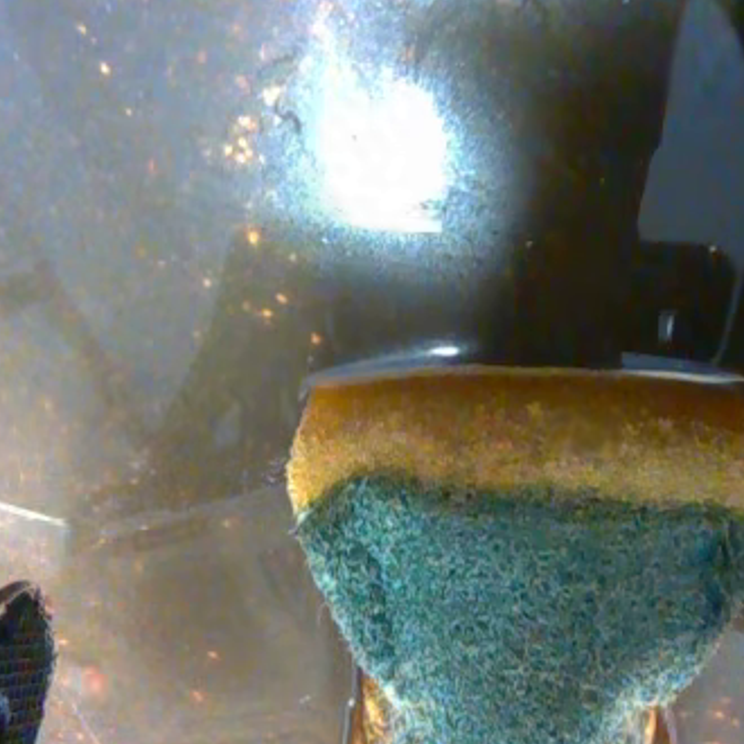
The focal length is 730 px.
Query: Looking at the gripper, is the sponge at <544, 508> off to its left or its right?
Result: right
